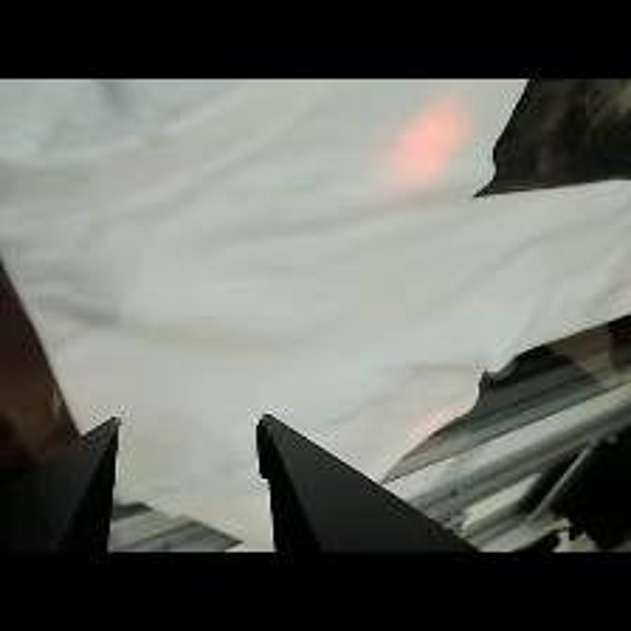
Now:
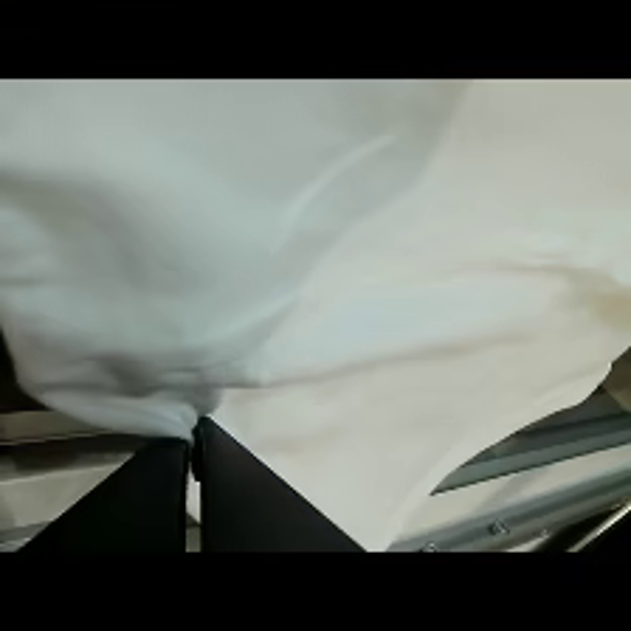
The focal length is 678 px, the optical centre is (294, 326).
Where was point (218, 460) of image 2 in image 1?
on the gripper
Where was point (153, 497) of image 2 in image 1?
on the gripper
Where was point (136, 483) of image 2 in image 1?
on the gripper
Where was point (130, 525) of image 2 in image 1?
on the gripper
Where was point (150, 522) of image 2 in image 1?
on the gripper
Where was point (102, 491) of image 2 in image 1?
on the gripper
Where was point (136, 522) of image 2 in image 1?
on the gripper
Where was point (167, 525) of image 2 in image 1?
on the gripper
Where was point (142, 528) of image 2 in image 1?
on the gripper
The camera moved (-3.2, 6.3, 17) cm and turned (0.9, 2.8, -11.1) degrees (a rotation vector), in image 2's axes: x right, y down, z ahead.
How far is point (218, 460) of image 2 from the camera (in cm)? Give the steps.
Match in image 1: it moves with the camera, so can't triangulate
Depth by eye ≈ 13.2 cm
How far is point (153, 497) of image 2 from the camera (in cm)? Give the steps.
Match in image 1: it moves with the camera, so can't triangulate
Depth by eye ≈ 11.6 cm
